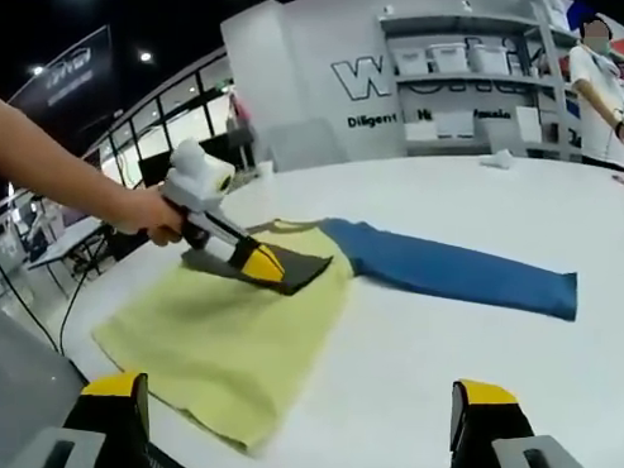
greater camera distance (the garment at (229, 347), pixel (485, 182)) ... pixel (485, 182)
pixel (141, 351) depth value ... 262mm
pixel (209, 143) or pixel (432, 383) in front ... pixel (432, 383)
